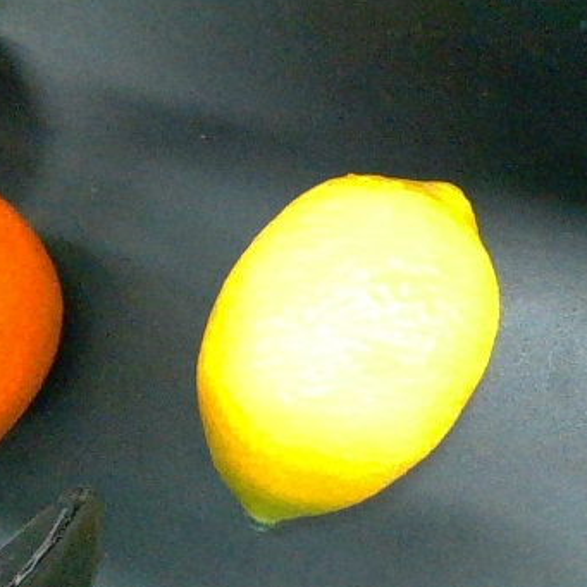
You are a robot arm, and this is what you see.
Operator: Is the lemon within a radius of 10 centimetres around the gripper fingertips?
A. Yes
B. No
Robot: A
